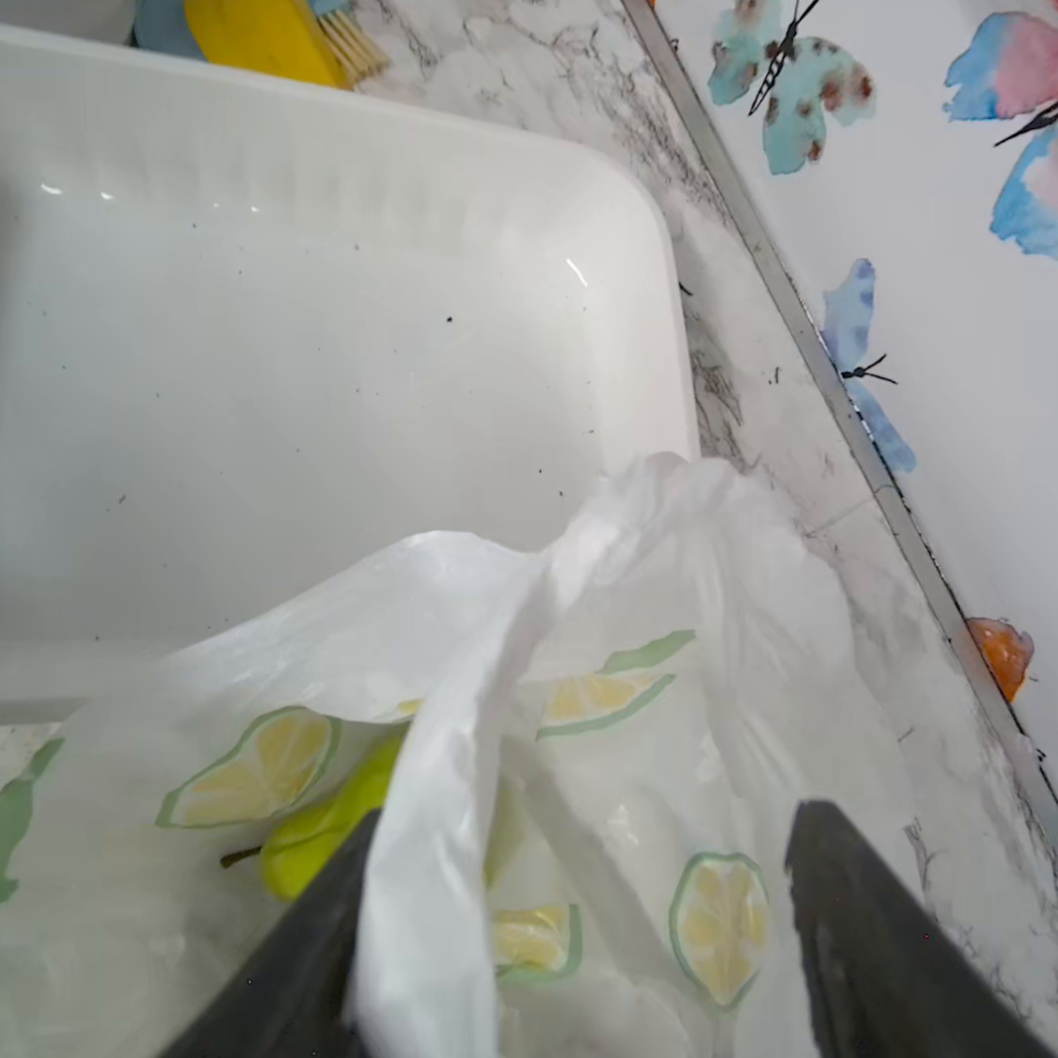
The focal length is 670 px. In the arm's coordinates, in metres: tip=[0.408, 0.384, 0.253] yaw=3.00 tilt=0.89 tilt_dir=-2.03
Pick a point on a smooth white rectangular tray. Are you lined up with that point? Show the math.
Smooth white rectangular tray: pixel (142, 340)
Where the gripper would land if lowered vertically: (399, 774)
Gap right in the image ≈ -0.138 m
Gap up in the image ≈ 0.175 m
Image right, in the arm's axes = (cos(yaw), sin(yaw)) = (cos(3.00), sin(3.00)) = (-0.990, 0.141)
Image up, in the arm's axes = (-sin(yaw), cos(yaw)) = (-0.141, -0.990)
Move = gap right * image right + gap up * image up = -0.138 * (-0.990, 0.141) + 0.175 * (-0.141, -0.990) = (0.112, -0.193) m
Goal = tip + move = (0.408, 0.384) + (0.112, -0.193) = (0.520, 0.191) m
Distance to move = sqrt(0.112^2 + (-0.193)^2) = 0.223 m
Lined up (within 0.02 m)? 0.223 >= 0.02, so no
